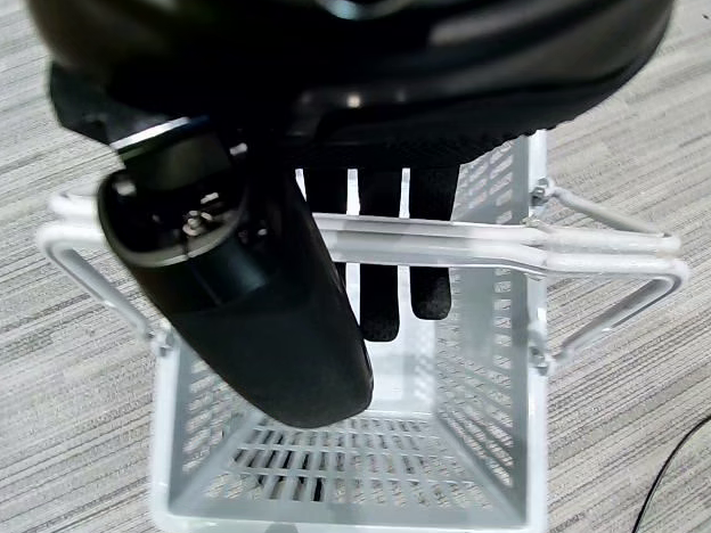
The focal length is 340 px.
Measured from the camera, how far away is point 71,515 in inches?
20.09

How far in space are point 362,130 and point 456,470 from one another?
31.8 cm

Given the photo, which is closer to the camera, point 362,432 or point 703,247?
point 362,432

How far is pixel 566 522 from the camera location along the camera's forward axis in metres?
0.534

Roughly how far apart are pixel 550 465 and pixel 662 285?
522 millimetres

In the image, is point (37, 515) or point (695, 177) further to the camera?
point (695, 177)

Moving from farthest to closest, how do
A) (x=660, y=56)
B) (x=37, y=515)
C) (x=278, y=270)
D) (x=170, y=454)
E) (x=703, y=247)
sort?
1. (x=660, y=56)
2. (x=703, y=247)
3. (x=37, y=515)
4. (x=170, y=454)
5. (x=278, y=270)

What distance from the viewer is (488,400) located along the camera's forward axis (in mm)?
294

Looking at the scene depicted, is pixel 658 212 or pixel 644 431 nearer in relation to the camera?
pixel 644 431

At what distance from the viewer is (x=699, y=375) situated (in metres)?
0.601

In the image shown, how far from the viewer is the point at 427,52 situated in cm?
5.1

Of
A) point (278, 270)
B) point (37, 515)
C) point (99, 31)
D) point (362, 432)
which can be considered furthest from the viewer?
point (37, 515)

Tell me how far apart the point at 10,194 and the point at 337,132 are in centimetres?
85.4

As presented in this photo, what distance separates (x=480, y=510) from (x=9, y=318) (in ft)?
2.492

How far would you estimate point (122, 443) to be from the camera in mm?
540

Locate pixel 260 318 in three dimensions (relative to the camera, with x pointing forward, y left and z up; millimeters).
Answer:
(64, 18, -10)

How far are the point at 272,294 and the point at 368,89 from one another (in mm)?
38

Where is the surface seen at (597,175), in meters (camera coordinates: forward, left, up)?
(0.689, -0.479, 0.179)

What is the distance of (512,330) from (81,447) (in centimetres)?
66.2

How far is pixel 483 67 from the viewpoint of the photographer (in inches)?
2.13

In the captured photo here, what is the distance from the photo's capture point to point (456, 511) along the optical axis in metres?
0.249

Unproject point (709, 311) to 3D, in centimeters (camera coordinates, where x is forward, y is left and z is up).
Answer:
(63.1, -65.5, -8.4)

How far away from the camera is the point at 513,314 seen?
0.259 meters
